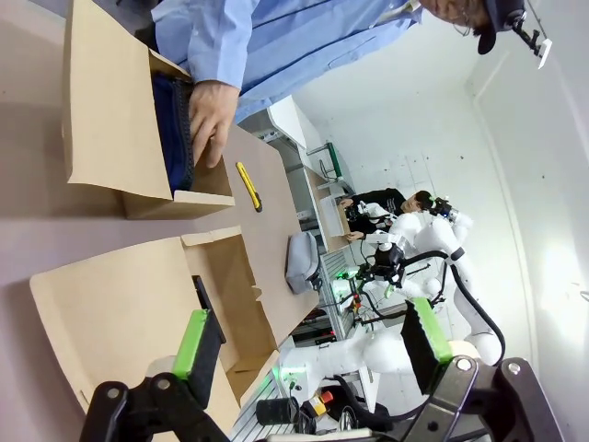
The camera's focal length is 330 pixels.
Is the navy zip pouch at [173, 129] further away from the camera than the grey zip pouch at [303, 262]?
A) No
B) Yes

A

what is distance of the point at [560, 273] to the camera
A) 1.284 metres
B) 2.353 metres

B

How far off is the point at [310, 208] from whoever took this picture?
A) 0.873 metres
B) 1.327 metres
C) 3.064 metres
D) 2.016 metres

D

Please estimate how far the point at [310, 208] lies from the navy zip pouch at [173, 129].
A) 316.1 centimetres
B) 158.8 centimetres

B

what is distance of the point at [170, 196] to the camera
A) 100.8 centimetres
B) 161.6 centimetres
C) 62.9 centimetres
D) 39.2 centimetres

D

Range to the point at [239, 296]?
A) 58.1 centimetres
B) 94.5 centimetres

A

